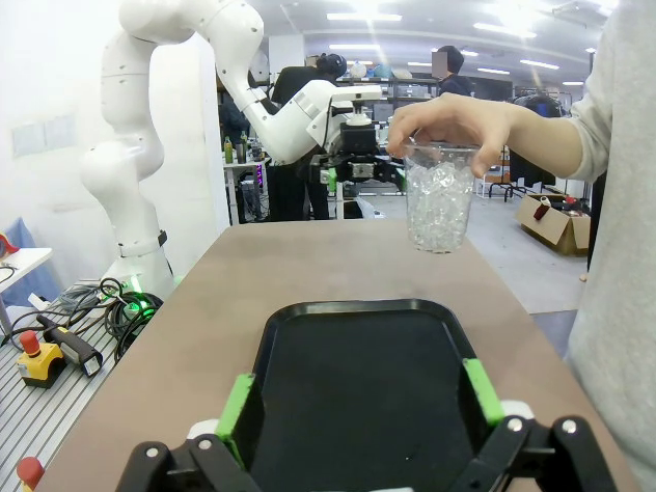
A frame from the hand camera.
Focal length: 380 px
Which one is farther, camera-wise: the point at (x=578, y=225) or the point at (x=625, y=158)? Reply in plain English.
It would be the point at (x=578, y=225).
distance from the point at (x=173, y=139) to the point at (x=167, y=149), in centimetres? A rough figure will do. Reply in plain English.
They're about 6 cm apart.
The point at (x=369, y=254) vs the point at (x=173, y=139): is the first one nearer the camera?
Yes.
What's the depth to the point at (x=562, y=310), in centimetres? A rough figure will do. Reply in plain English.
The depth is 198 cm.
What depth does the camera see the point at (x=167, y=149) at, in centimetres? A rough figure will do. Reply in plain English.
The point at (x=167, y=149) sits about 174 cm away.
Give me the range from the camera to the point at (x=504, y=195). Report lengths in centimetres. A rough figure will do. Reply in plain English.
Around 426 cm.
